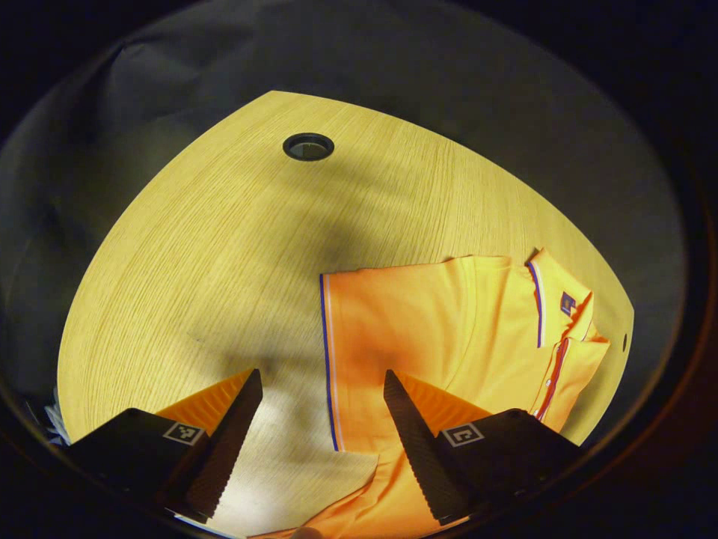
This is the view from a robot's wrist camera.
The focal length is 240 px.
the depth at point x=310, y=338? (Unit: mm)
around 161 mm
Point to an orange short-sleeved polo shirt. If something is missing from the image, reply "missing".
x=474, y=337
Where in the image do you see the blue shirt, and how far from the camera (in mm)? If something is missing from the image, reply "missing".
missing
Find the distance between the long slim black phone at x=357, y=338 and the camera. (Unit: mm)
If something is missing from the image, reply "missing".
missing
